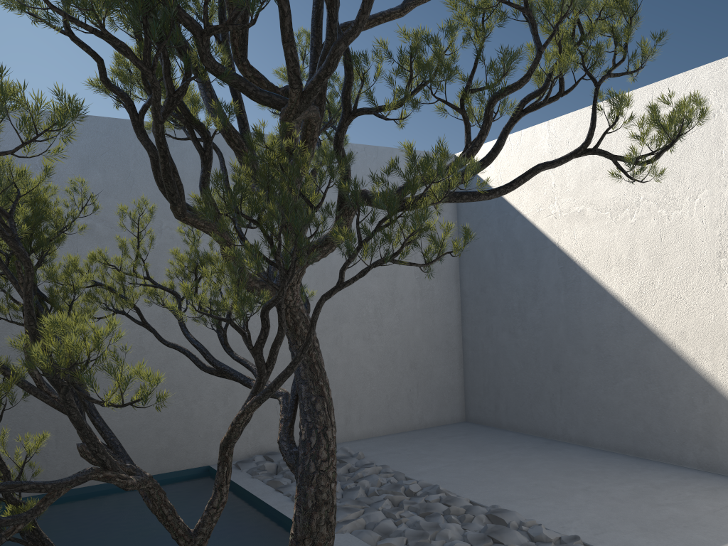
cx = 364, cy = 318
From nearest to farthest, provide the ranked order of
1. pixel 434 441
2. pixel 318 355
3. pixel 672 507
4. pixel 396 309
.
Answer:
pixel 318 355 < pixel 672 507 < pixel 434 441 < pixel 396 309

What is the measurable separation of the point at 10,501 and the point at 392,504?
2424 millimetres

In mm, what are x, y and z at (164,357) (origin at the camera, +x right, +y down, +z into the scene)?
(-1570, 304, 4951)

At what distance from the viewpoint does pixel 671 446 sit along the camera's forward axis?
4.55 metres

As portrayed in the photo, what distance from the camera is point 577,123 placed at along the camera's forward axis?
201 inches

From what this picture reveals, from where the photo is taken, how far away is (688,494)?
3.87 metres

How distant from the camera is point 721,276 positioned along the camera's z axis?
4180mm

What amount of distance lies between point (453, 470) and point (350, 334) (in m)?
1.71

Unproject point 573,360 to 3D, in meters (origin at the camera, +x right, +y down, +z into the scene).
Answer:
(1.75, 0.35, 5.27)

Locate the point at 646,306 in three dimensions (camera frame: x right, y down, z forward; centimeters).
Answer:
(210, -9, 466)

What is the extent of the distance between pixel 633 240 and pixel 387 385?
254 cm

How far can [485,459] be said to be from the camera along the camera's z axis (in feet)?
16.1

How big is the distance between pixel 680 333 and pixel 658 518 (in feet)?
4.98

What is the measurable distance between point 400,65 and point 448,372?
4808 millimetres

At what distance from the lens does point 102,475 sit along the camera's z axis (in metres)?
1.67

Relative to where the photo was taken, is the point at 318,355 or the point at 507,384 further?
the point at 507,384

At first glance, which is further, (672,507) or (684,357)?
(684,357)

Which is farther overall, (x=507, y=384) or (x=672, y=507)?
(x=507, y=384)

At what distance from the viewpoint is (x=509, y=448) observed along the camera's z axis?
526 centimetres

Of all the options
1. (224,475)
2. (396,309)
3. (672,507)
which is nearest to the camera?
(224,475)

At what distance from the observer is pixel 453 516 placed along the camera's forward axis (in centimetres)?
366

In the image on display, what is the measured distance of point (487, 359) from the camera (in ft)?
20.3

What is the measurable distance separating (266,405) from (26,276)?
403 centimetres
